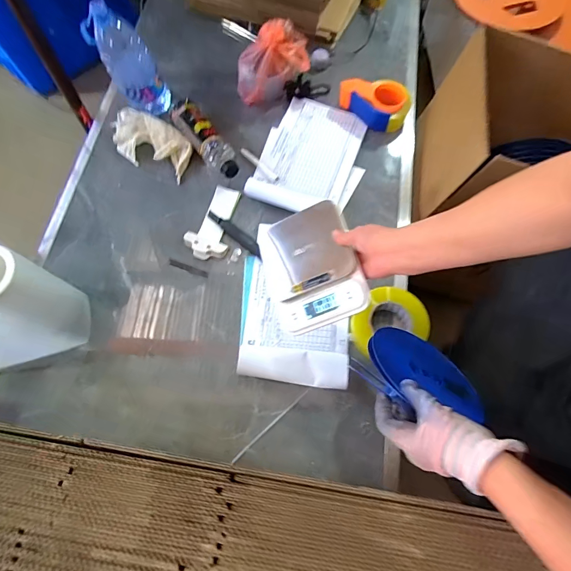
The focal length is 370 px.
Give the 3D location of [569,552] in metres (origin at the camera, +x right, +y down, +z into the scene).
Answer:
(0.229, 0.215, 0.295)

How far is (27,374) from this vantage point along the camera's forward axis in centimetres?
70.4

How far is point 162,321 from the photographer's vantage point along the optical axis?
2.437ft

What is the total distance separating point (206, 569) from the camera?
398 millimetres

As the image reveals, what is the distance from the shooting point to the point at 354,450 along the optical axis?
66.0 cm

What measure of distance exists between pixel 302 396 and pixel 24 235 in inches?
81.59

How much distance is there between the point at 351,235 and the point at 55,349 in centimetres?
61.2

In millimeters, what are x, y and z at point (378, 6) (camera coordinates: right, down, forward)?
(257, -766, 1008)

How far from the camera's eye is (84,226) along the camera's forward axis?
0.81 metres

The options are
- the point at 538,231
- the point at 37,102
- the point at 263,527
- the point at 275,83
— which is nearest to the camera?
the point at 538,231

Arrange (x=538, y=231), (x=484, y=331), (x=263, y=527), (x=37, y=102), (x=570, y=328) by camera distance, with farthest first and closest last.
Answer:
(x=37, y=102)
(x=484, y=331)
(x=570, y=328)
(x=263, y=527)
(x=538, y=231)

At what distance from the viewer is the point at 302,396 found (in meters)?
0.68

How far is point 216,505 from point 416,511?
0.23 meters

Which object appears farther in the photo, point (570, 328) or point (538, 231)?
point (570, 328)

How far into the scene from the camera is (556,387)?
48.7cm

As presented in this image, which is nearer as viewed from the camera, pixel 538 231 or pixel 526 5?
pixel 538 231

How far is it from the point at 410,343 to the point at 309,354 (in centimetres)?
20.1

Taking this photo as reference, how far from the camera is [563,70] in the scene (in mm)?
812

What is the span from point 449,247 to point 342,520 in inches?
12.90

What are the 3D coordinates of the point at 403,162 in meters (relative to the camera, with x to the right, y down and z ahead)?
(0.288, -0.301, 0.895)

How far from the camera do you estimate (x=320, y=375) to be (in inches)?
26.70

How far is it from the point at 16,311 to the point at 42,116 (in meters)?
1.69

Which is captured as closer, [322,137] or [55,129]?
[322,137]
